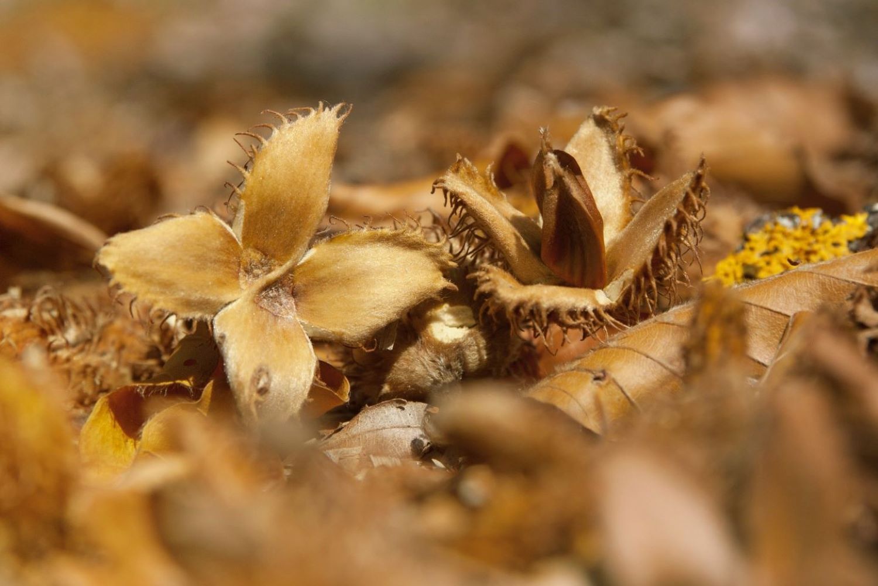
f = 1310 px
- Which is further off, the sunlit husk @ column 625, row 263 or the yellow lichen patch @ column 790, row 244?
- I'd go with the yellow lichen patch.
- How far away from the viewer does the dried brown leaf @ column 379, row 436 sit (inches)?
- Roughly 5.5 in.
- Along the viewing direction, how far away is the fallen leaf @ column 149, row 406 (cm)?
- 14.1 cm or so.
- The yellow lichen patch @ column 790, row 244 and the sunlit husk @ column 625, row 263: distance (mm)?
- Around 40 mm, point to point.
